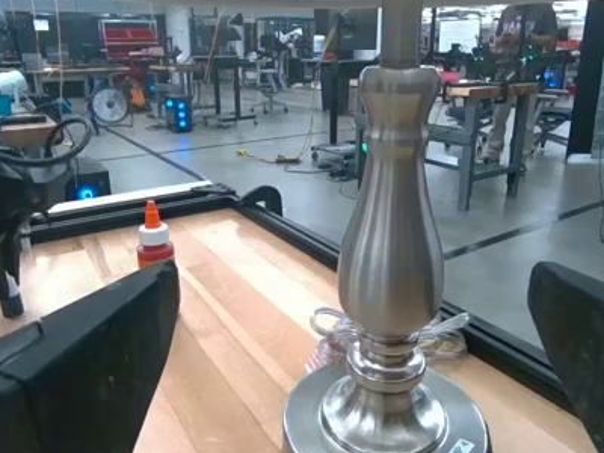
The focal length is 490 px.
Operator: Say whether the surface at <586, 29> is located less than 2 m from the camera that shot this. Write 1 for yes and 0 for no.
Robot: 0
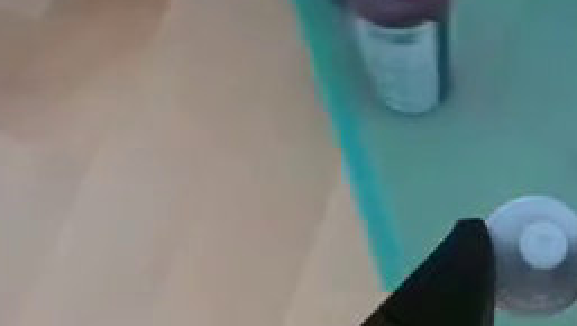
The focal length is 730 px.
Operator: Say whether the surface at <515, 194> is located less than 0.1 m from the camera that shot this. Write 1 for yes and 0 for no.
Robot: 0
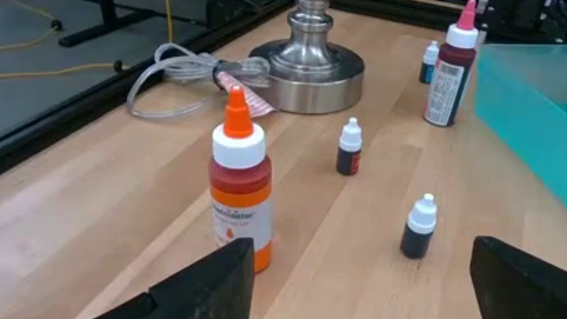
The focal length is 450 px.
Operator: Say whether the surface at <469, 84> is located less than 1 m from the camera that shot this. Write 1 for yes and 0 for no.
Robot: 1
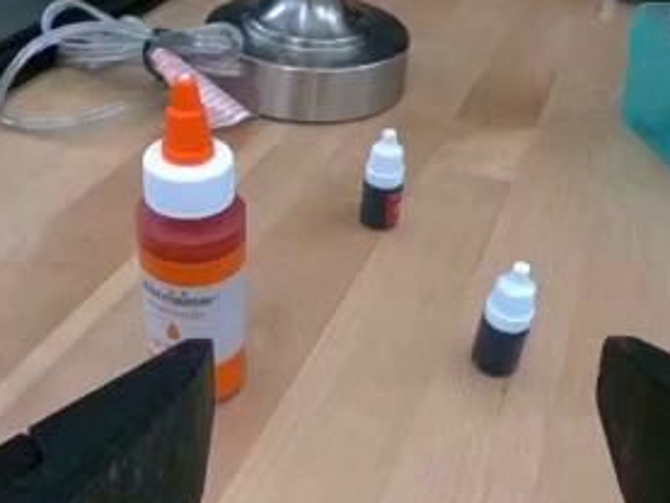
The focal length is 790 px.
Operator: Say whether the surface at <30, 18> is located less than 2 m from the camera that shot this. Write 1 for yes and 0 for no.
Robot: 0
